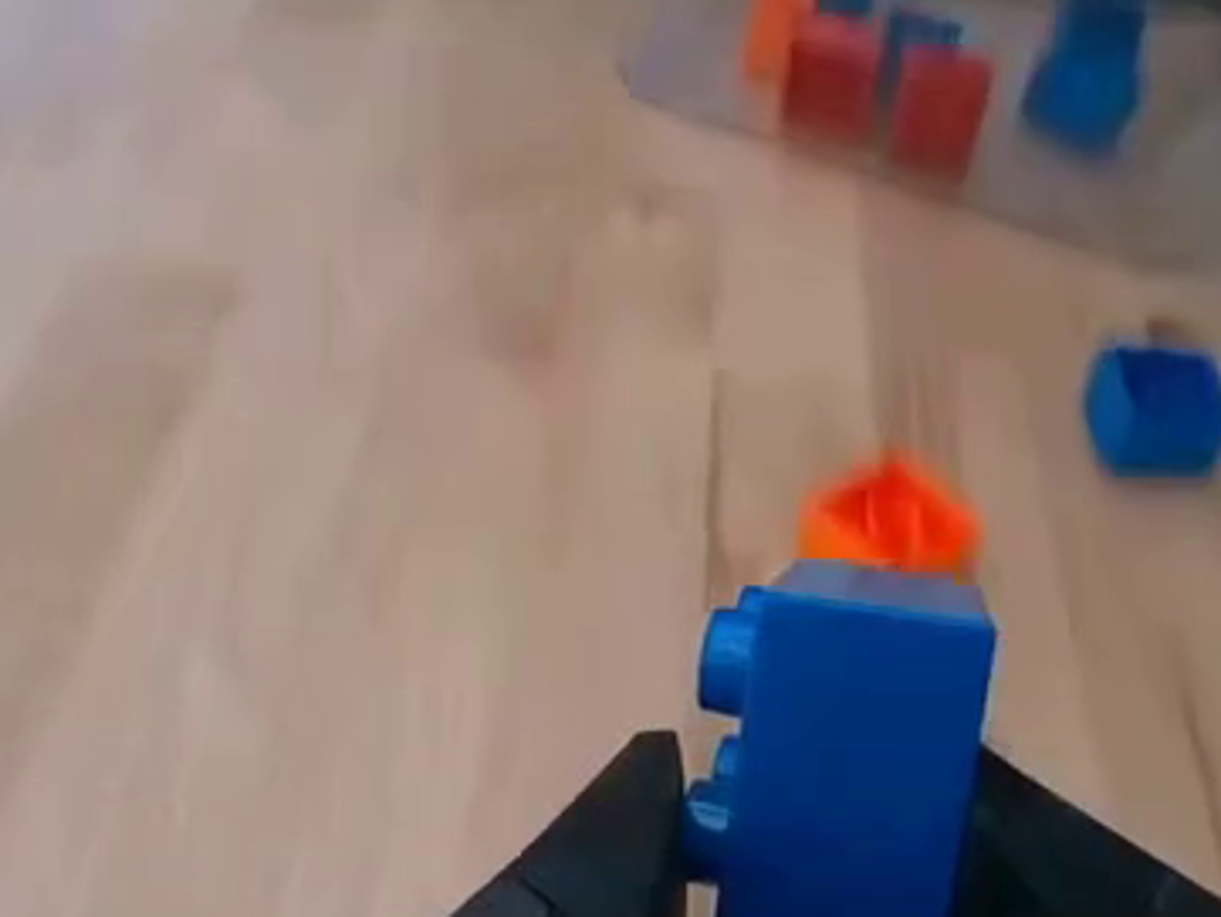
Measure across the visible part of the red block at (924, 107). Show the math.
True size ≈ 3.3 cm
Edges: (894, 102), (981, 118)
Size in pixels = sqrt((981 - 894)^2 + (118 - 102)^2) = 88 px
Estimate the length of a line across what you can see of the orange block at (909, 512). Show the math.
True size ≈ 3.9 cm
Edges: (813, 502), (974, 520)
Size in pixels = sqrt((974 - 813)^2 + (520 - 502)^2) = 162 px
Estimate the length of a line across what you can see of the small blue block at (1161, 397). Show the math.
True size ≈ 3.7 cm
Edges: (1161, 350), (1161, 475)
Size in pixels = 475 - 350 = 125 px
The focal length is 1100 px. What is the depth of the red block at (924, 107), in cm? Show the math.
Distance = focal length * true size / size in pixels = 1100 * 3.3 / 88 = 41.2 cm
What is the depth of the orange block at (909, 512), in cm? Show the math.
Distance = focal length * true size / size in pixels = 1100 * 3.9 / 162 = 26.5 cm
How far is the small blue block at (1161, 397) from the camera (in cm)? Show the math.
Distance = focal length * true size / size in pixels = 1100 * 3.7 / 125 = 32.6 cm
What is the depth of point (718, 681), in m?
0.093
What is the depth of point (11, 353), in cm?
30.0
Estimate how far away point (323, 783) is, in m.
0.233
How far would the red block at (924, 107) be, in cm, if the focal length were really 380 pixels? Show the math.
Distance = focal length * true size / size in pixels = 380 * 3.3 / 88 = 14.2 cm
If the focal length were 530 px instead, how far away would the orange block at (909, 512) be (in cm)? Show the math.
Distance = focal length * true size / size in pixels = 530 * 3.9 / 162 = 12.8 cm
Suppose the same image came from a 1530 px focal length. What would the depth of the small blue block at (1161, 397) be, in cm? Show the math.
Distance = focal length * true size / size in pixels = 1530 * 3.7 / 125 = 45.3 cm
